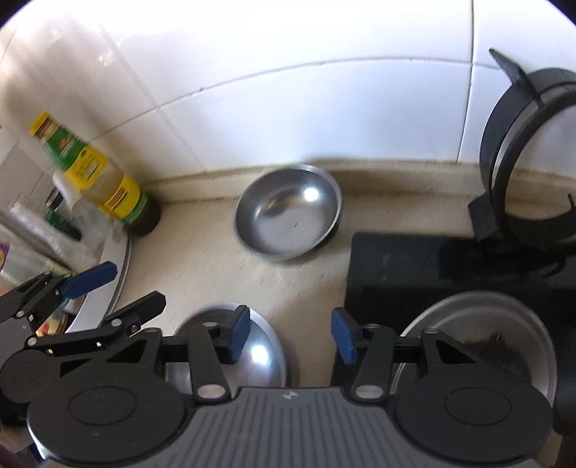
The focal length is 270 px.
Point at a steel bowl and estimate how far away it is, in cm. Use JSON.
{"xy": [288, 212], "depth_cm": 30.2}
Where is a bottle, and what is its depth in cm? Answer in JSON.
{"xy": [94, 174], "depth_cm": 28.2}
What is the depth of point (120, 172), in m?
0.325
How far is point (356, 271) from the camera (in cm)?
27.0
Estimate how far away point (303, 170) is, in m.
0.277
